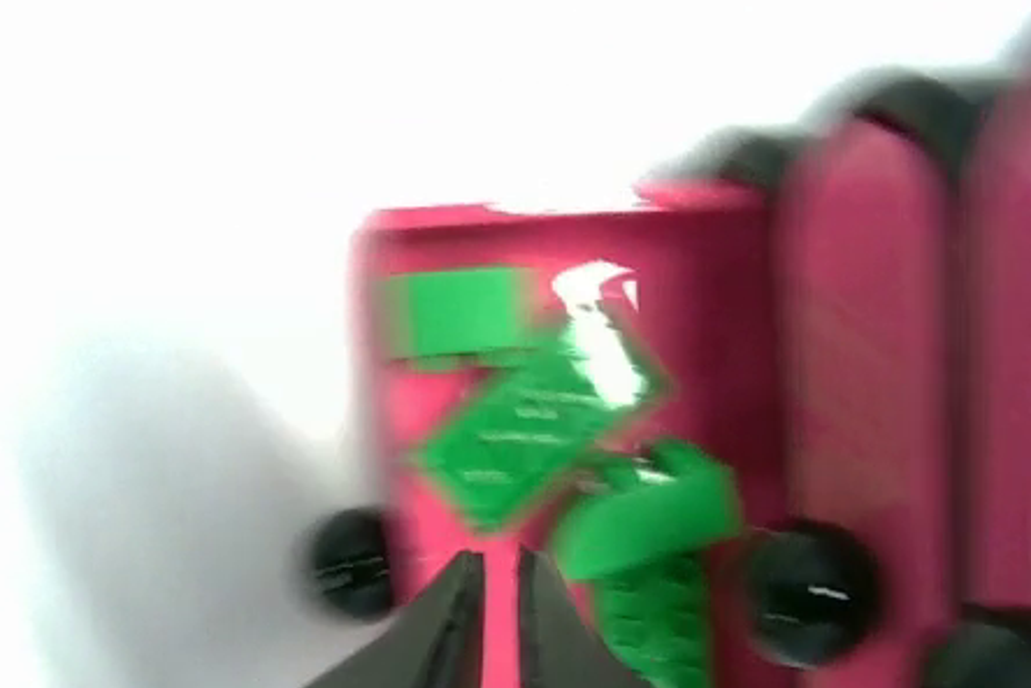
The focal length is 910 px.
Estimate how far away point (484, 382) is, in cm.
22.5
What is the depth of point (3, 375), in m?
0.23
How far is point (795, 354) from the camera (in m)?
0.20
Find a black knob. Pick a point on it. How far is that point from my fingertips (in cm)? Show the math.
Where the fingertips would meet: at (500, 573), depth ≈ 14.9 cm
Black knob: at (813, 596), depth ≈ 17.2 cm
Forward = object depth - fingertip depth = 17.2 - 14.9 = 2.3 cm
Right of the fingertips ≈ 5.8 cm
Down from the fingertips ≈ 0.7 cm
Distance = √(forward² + right² + down²) = √(2.3² + 5.8² + 0.7²) = 6.3 cm
